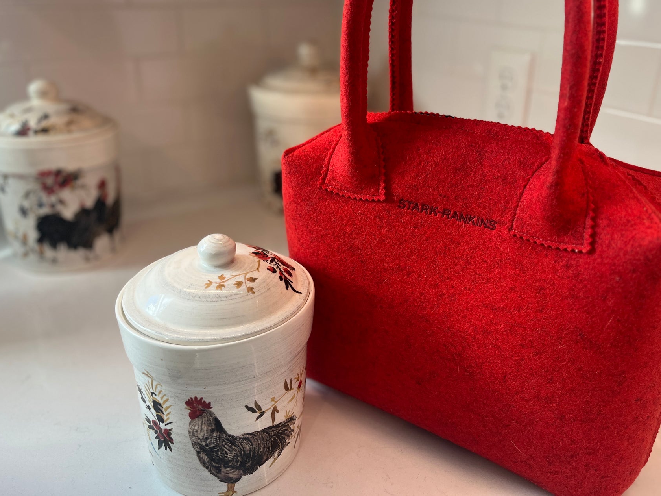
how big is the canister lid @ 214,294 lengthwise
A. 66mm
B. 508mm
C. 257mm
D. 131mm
D
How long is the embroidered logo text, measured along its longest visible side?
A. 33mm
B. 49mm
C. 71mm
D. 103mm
C
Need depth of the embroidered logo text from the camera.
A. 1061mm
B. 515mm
B
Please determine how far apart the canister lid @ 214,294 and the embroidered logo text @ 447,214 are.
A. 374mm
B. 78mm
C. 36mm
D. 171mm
D
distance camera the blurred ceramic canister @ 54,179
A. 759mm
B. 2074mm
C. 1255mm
A
